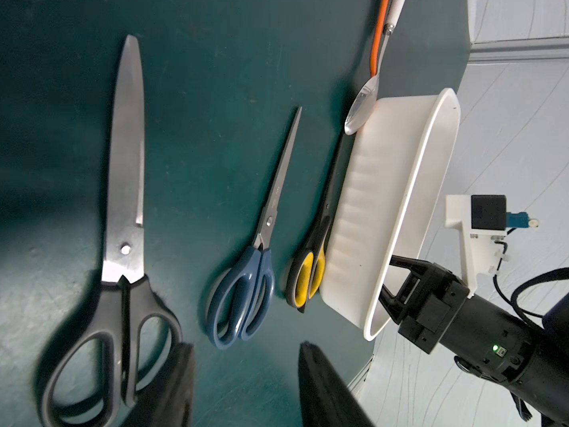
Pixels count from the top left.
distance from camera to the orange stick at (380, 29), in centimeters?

About 24.1 centimeters.

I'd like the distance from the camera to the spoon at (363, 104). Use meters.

About 0.254 meters.

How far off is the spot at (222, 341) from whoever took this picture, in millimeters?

About 186 millimeters.

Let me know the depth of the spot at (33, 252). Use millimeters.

About 88 millimeters.

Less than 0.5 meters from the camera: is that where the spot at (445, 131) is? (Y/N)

Y.

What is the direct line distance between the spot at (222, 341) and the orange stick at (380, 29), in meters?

About 0.270 meters.

